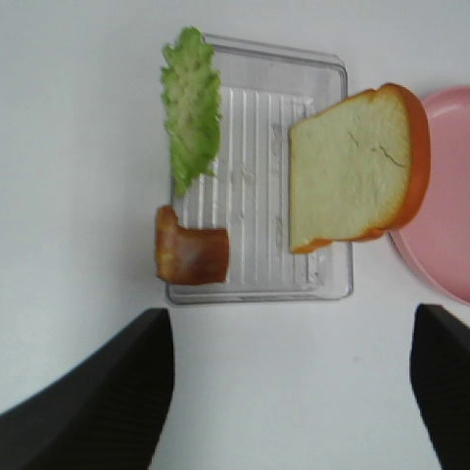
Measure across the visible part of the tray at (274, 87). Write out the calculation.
Real size ~ 21.9 cm
Edge pixels: (259, 43), (259, 301)
Size in the image = 301 - 43 = 258 px
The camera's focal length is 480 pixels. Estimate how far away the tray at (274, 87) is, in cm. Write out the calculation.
Distance = focal length * real size / size in the image = 480 * 21.9 / 258 = 40.7 cm
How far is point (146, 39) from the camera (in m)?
0.384
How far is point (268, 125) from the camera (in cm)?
40.6
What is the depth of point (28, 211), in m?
0.332
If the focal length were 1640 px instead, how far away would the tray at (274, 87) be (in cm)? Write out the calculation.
Distance = focal length * real size / size in the image = 1640 * 21.9 / 258 = 139.2 cm
